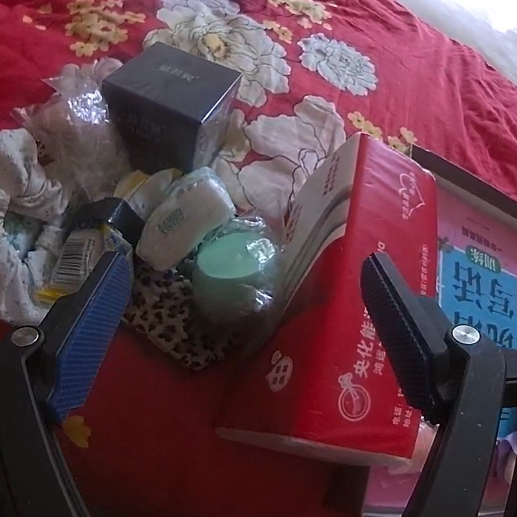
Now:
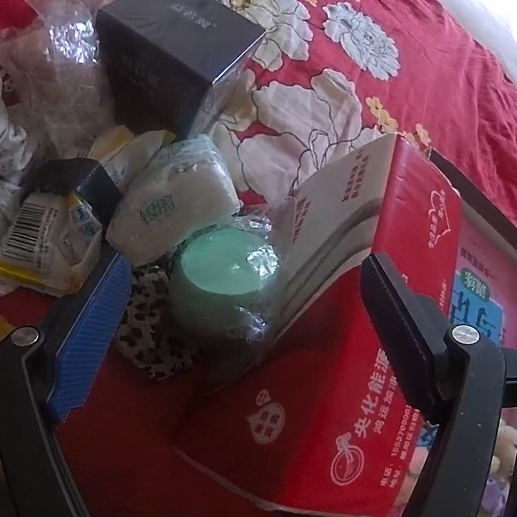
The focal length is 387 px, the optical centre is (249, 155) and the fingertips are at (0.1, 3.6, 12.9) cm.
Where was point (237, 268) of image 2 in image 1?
[240, 257]
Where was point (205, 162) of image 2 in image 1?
[203, 180]
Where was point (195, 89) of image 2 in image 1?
[190, 131]
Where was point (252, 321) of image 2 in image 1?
[257, 295]
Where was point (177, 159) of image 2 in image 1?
[182, 183]
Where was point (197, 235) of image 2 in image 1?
[207, 238]
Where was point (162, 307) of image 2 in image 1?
[189, 305]
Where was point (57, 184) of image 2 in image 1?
[91, 220]
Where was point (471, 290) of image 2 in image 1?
[479, 265]
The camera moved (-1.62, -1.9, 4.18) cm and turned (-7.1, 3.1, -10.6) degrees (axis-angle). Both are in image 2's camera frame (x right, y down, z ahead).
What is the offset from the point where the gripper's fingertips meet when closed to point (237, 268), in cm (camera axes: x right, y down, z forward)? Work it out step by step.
Match in image 1: (240, 257)
Lens distortion: small
With the camera's turn undone = (240, 257) rotated by (7.1, -3.1, 10.6) degrees = (206, 202)
Disparity in y = 202 - 268 = -66 px
Pixels from centre = 202 - 155 = 47 px
Depth = (focal length · move down - pixels from centre · move ahead) / disparity = (387 · (-1.9) - 47 · 4.18) / (-66) = (-735.3 - 196.46) / (-66) = -931.76 / (-66) = 14.1 cm
Right of the camera ≈ -0.5 cm
Down from the camera ≈ 4.3 cm
Offset = (right, down, depth) - fingertips = (-0.5, 4.3, 14.1) - (0.1, 3.6, 12.9) = (-0.6, 0.7, 1.2) cm
Between the fingers? maybe
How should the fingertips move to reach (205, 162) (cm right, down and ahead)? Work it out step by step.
Match in image 1: (203, 180)
Lens distortion: small
With the camera's turn undone = (203, 180) rotated by (7.1, -3.1, 10.6) degrees = (182, 121)
Disparity in y = 121 - 162 = -41 px
Pixels from centre = 121 - 155 = -34 px
Depth = (focal length · move down - pixels from centre · move ahead) / disparity = (387 · (-1.9) - (-34) · 4.18) / (-41) = (-735.3 - (-142.12)) / (-41) = -593.18 / (-41) = 14.5 cm
Right of the camera = (x - centre x) · depth / focal length = (205 - 249) · 14.5 / 387 = -1.6 cm
Down from the camera = (y - centre y) · depth / focal length = (162 - 155) · 14.5 / 387 = 0.3 cm
Offset = (right, down, depth) - fingertips = (-1.6, 0.3, 14.5) - (0.1, 3.6, 12.9) = (-1.7, -3.3, 1.6) cm
Between the fingers? no
